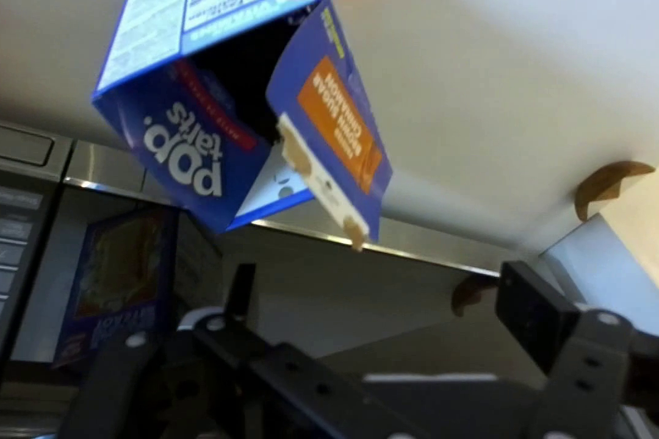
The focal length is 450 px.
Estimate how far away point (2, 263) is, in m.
0.24
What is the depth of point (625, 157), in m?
0.42
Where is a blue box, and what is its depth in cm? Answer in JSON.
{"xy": [230, 96], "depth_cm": 23.2}
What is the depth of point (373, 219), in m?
0.19
